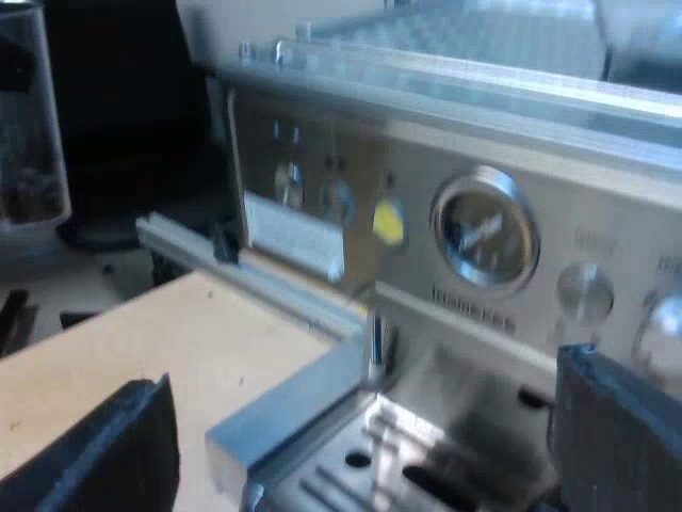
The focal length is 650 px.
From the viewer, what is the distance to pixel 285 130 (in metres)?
0.296

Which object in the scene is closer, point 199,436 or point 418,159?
point 418,159

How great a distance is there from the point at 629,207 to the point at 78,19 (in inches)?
62.67

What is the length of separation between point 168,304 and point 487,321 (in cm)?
54.3

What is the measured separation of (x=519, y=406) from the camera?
415mm

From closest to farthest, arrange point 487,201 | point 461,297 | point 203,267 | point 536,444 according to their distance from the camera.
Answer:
point 487,201, point 461,297, point 536,444, point 203,267

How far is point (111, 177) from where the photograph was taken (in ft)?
5.348

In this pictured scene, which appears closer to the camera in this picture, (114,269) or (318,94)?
(318,94)

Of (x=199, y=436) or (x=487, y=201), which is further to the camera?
(x=199, y=436)

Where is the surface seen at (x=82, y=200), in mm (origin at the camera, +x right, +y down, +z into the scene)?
(-620, -156, 1516)

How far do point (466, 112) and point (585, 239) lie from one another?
0.062 m

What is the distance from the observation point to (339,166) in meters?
0.282

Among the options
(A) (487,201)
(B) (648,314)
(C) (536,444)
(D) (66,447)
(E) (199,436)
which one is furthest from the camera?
(E) (199,436)

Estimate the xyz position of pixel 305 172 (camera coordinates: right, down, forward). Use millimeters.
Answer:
(-21, -44, 298)

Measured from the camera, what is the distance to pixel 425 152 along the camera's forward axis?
0.247m

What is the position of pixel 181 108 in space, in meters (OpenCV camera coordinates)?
(-0.448, -0.422, 1.733)

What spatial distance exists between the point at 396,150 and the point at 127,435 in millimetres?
190

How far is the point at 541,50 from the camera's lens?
0.313 metres

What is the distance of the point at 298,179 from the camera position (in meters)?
0.304

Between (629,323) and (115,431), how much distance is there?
0.176 m

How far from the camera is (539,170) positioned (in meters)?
0.216

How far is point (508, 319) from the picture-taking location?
9.77 inches

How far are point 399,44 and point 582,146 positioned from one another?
0.538 feet
